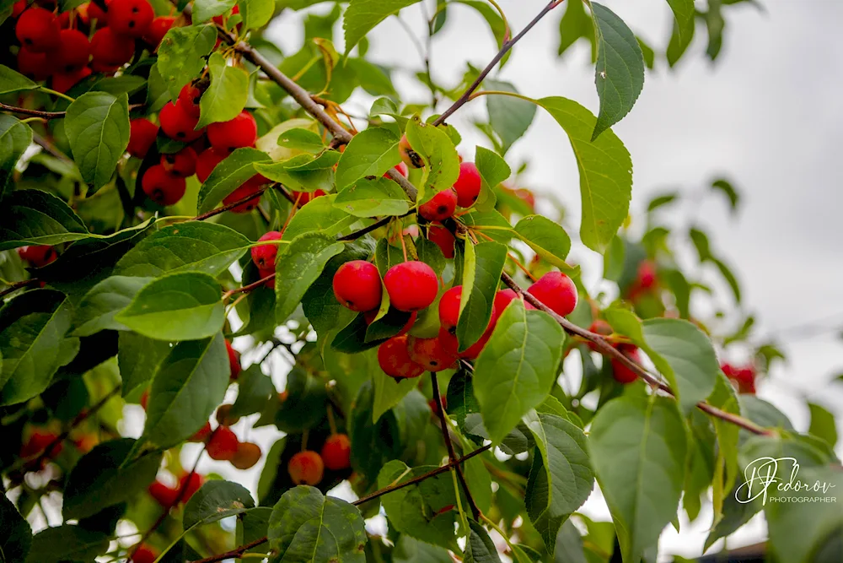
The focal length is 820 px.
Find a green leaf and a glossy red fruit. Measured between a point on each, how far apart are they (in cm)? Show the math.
Green leaf: pixel (595, 171), depth ~ 30.6 cm
Glossy red fruit: pixel (555, 292), depth ~ 27.0 cm
Offset in the image plane ~ 4.9 cm
Depth offset = 30.6 - 27.0 = 3.6 cm
Distance = sqrt(offset in the image plane**2 + depth offset**2) = sqrt(4.9**2 + 3.6**2) = 6.1 cm
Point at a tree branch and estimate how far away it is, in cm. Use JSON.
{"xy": [450, 446], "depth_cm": 29.5}
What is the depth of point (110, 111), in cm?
29.7
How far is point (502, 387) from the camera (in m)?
0.218
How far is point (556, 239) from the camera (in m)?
0.285
